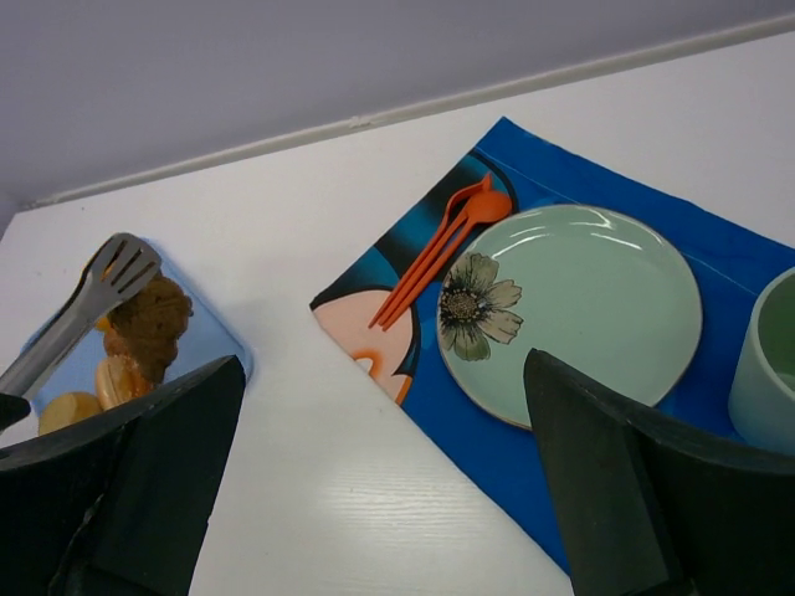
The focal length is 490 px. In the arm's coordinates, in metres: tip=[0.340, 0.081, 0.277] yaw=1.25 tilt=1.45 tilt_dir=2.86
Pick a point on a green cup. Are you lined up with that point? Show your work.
Green cup: pixel (763, 390)
Spot straight below the gripper: (514, 506)
Offset right in the picture ≈ 0.145 m
Offset up in the picture ≈ 0.028 m
Picture right, in the arm's axes = (cos(yaw), sin(yaw)) = (cos(1.25), sin(1.25)) = (0.315, 0.949)
Picture up, in the arm's axes = (-sin(yaw), cos(yaw)) = (-0.949, 0.315)
Move = offset right * picture right + offset up * picture up = 0.145 * (0.315, 0.949) + 0.028 * (-0.949, 0.315) = (0.019, 0.146) m
Goal = tip + move = (0.340, 0.081) + (0.019, 0.146) = (0.359, 0.227) m
Length of the move = sqrt(0.019^2 + 0.146^2) = 0.147 m
Lined up (within 0.02 m)? 0.147 >= 0.02, so no
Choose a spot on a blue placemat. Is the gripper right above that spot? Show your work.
Blue placemat: pixel (735, 261)
Spot straight below the gripper: (514, 506)
Offset right in the picture ≈ 0.192 m
Offset up in the picture ≈ 0.160 m
Picture right, in the arm's axes = (cos(yaw), sin(yaw)) = (cos(1.25), sin(1.25)) = (0.315, 0.949)
Picture up, in the arm's axes = (-sin(yaw), cos(yaw)) = (-0.949, 0.315)
Move = offset right * picture right + offset up * picture up = 0.192 * (0.315, 0.949) + 0.160 * (-0.949, 0.315) = (-0.091, 0.233) m
Goal = tip + move = (0.340, 0.081) + (-0.091, 0.233) = (0.249, 0.314) m
Length of the move = sqrt((-0.091)^2 + 0.233^2) = 0.250 m
Lined up (within 0.02 m)? 0.250 >= 0.02, so no
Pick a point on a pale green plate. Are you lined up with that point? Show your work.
Pale green plate: pixel (578, 282)
Spot straight below the gripper: (514, 506)
Offset right in the picture ≈ 0.076 m
Offset up in the picture ≈ 0.164 m
Picture right, in the arm's axes = (cos(yaw), sin(yaw)) = (cos(1.25), sin(1.25)) = (0.315, 0.949)
Picture up, in the arm's axes = (-sin(yaw), cos(yaw)) = (-0.949, 0.315)
Move = offset right * picture right + offset up * picture up = 0.076 * (0.315, 0.949) + 0.164 * (-0.949, 0.315) = (-0.132, 0.124) m
Goal = tip + move = (0.340, 0.081) + (-0.132, 0.124) = (0.208, 0.205) m
Length of the move = sqrt((-0.132)^2 + 0.124^2) = 0.181 m
Lined up (within 0.02 m)? 0.181 >= 0.02, so no
